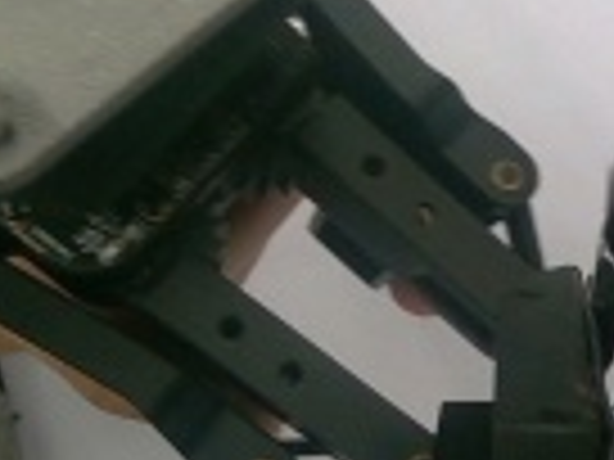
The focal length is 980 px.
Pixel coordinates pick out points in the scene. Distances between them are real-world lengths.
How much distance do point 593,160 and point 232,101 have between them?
201 mm

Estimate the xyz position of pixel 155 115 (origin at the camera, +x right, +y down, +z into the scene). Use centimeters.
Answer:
(-1.9, -1.5, 13.8)

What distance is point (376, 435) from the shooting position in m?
0.139

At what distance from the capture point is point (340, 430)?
138 millimetres

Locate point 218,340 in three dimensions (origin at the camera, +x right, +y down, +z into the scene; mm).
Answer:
(-11, 15, 138)

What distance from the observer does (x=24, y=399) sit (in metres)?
0.335

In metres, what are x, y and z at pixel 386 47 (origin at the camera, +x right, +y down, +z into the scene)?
(0.012, -0.027, 0.150)

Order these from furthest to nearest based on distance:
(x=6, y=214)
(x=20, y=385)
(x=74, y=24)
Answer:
(x=20, y=385) → (x=6, y=214) → (x=74, y=24)

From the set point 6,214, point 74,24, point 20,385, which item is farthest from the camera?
point 20,385

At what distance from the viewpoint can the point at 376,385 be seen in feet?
0.952

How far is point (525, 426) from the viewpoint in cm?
7.4

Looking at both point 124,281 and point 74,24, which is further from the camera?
point 124,281

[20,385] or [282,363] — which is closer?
[282,363]

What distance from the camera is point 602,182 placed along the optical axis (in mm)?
307

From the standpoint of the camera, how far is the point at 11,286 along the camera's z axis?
0.134 metres

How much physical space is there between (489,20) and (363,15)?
0.763 ft

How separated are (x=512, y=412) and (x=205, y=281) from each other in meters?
0.071

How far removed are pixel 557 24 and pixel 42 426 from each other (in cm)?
22.2

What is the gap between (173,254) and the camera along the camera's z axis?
141 mm

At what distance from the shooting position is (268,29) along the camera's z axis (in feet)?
0.471
